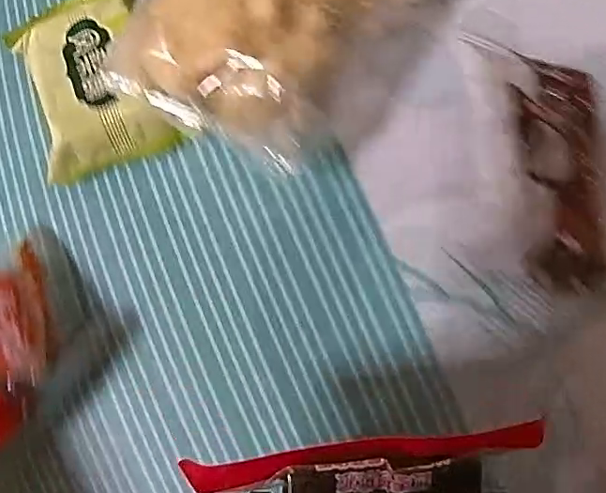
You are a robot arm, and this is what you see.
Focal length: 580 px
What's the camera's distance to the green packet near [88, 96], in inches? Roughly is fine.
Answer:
6
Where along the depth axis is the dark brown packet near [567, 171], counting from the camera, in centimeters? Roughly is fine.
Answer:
16
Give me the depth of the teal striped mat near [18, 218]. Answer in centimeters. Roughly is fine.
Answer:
16
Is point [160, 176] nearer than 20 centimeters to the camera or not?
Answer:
Yes
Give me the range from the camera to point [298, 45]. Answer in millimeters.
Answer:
143
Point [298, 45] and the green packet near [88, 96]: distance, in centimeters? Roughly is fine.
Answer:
6
